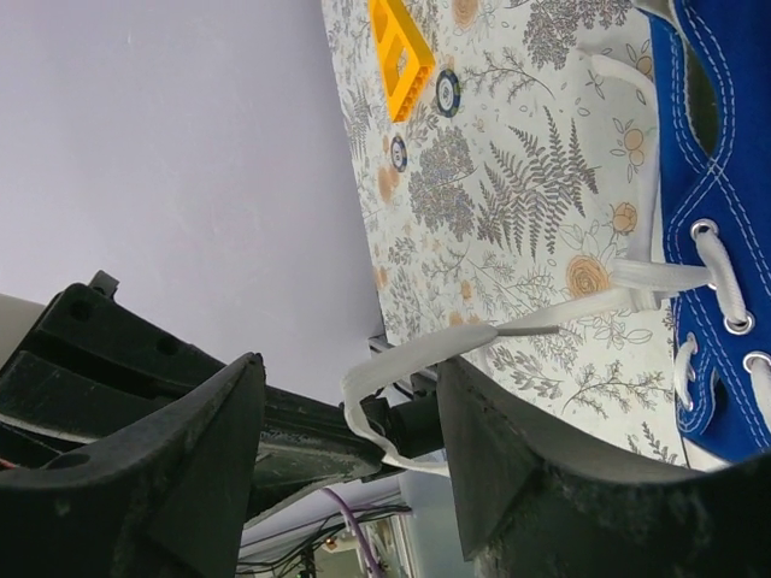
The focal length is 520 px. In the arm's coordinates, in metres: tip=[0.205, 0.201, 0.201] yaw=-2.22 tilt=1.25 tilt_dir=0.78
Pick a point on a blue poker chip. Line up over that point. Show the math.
Blue poker chip: pixel (448, 87)
Where the gripper would land: (727, 259)
Offset right in the image ≈ -0.308 m
Offset up in the image ≈ -0.056 m (measured in the arm's xy plane; from this camera angle, the point appears above the landing spot)
Image right, in the arm's axes = (cos(yaw), sin(yaw)) = (cos(-2.22), sin(-2.22)) = (-0.605, -0.797)
Image up, in the arm's axes = (-sin(yaw), cos(yaw)) = (0.797, -0.605)
Move = offset right * image right + offset up * image up = -0.308 * (-0.605, -0.797) + (-0.056) * (0.797, -0.605) = (0.142, 0.279) m
Goal = tip + move = (0.205, 0.201) + (0.142, 0.279) = (0.347, 0.480) m
Length of the move = sqrt(0.142^2 + 0.279^2) = 0.313 m
Lined up before the move (within 0.02 m)? 0.313 >= 0.02, so no
